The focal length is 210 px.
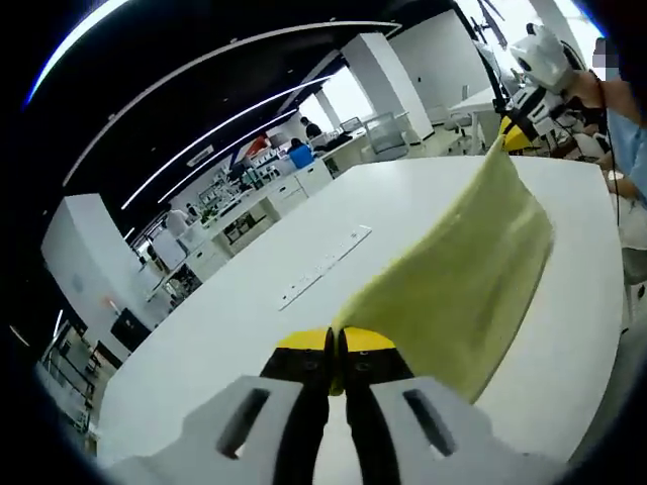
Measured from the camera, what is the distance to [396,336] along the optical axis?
0.393 feet

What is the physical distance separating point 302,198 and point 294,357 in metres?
2.408

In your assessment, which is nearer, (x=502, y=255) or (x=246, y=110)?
(x=502, y=255)

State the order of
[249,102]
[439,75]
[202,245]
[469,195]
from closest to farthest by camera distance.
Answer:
[469,195], [202,245], [439,75], [249,102]

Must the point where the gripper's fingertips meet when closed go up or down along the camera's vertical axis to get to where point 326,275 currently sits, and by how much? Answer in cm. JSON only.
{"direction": "down", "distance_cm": 3.4}

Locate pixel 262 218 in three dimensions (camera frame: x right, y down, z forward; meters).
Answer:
(-1.645, -0.427, 4.764)

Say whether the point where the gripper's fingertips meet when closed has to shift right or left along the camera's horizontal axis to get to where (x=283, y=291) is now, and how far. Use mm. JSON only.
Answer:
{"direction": "left", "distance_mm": 117}

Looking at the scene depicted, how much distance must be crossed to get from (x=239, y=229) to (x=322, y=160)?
9.772ft

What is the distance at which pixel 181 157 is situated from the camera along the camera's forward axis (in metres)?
4.414

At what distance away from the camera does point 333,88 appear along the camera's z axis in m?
5.121

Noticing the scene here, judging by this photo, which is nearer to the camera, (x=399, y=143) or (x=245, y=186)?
(x=399, y=143)

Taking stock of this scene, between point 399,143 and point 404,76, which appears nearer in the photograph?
point 399,143

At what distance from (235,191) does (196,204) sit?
1.326 metres

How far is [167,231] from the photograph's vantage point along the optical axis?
1.752 m

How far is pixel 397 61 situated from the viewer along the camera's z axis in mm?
3258

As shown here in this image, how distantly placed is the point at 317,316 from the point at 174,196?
718.2 centimetres

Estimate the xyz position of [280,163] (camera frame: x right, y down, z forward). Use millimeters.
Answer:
(-744, -1043, 2830)

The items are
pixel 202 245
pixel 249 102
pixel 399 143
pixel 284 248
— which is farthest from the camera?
pixel 249 102

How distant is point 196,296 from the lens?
787mm

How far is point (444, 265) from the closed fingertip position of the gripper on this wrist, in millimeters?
88

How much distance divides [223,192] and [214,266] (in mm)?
4487

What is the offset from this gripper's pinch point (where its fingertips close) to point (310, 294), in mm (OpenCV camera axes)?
(-44, 70, 312)

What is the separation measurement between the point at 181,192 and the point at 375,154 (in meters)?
6.020

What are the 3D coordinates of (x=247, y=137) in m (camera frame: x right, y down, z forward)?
(-2.820, -3.251, 6.064)

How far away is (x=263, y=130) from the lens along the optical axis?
242.50 inches

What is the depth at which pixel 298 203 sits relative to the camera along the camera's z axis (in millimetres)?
2401

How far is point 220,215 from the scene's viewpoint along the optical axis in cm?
435.4
